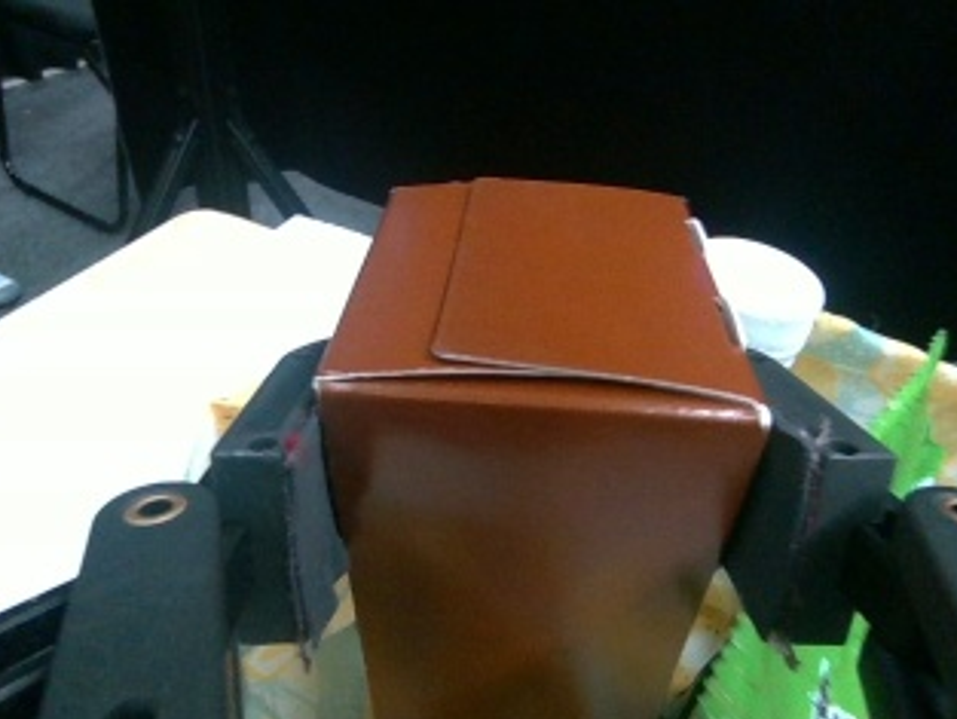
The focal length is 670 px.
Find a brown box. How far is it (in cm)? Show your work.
Location: (545, 414)
Edge pixels: (328, 457), (756, 457)
Apparent size = 756 - 328 = 428 px
Actual size ≈ 5.1 cm
Depth = focal length × actual size / apparent size = 670 × 5.1 / 428 = 8.0 cm
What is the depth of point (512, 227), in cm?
11.1
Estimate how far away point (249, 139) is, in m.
1.310
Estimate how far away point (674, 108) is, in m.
1.003
